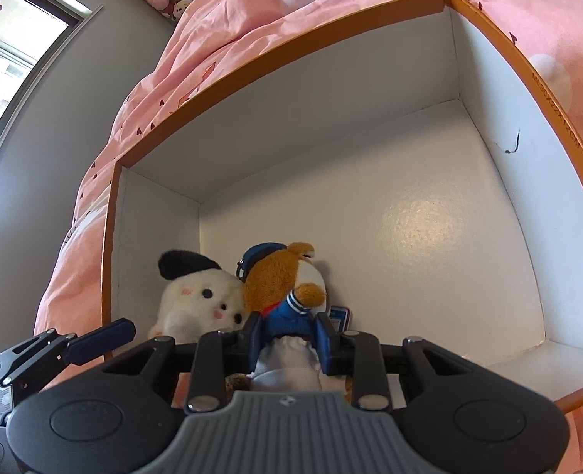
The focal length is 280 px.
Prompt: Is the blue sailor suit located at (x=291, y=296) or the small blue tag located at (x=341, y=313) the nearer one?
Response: The blue sailor suit

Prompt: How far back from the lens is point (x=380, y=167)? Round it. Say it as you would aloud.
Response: Twenty-two centimetres

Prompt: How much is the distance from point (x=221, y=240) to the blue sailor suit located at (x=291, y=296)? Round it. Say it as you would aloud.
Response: Seventeen centimetres

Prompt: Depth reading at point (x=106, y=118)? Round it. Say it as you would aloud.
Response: One hundred seventeen centimetres

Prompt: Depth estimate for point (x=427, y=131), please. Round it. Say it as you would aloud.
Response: Twenty-one centimetres

